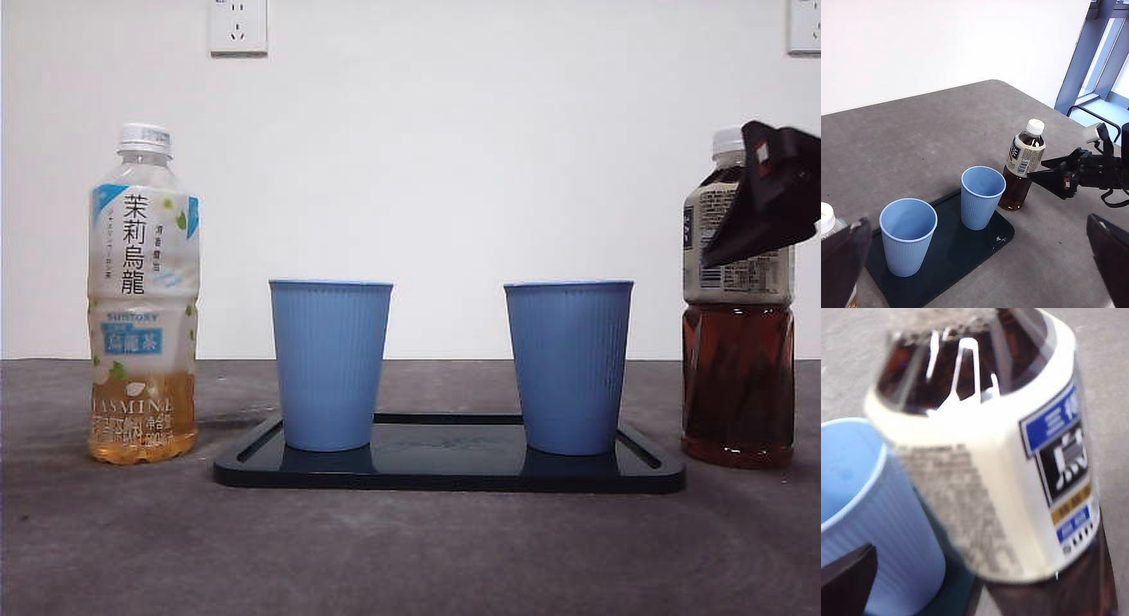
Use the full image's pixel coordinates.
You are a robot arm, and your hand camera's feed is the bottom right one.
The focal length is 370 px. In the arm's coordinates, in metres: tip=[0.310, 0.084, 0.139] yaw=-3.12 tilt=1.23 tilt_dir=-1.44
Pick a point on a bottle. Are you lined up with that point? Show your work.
Bottle: pixel (999, 474)
Going straight down, the gripper lands at: (1017, 554)
Gap right in the picture ≈ 0.007 m (measured parallel to the ground, though from here the point appears left of the landing spot)
Gap up in the picture ≈ -0.004 m
Picture right, in the arm's axes = (cos(yaw), sin(yaw)) = (cos(-3.12), sin(-3.12)) = (-1.000, -0.022)
Picture up, in the arm's axes = (-sin(yaw), cos(yaw)) = (0.022, -1.000)
Move = gap right * picture right + gap up * picture up = 0.007 * (-1.000, -0.022) + (-0.004) * (0.022, -1.000) = (-0.007, 0.004) m
Target = tip + move = (0.310, 0.084) + (-0.007, 0.004) = (0.303, 0.088) m
Length of the move = sqrt((-0.007)^2 + 0.004^2) = 0.008 m
Lined up (within 0.02 m)? 0.008 < 0.02, so yes
